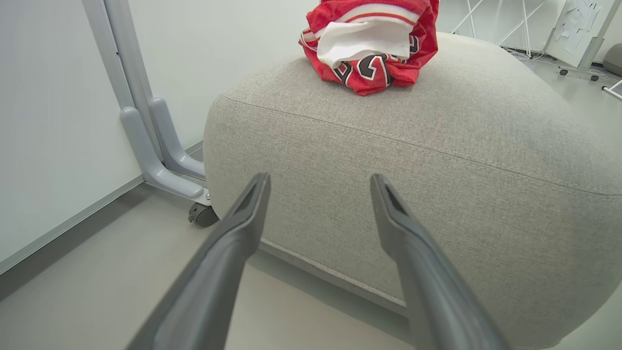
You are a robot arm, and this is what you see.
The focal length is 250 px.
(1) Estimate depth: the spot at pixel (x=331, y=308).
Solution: 44.2 cm
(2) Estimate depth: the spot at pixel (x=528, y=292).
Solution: 25.2 cm
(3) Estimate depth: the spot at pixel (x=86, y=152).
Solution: 46.2 cm
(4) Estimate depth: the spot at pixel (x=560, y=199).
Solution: 22.3 cm
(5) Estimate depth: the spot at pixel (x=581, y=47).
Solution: 233.0 cm
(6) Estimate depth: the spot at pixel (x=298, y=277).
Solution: 48.6 cm
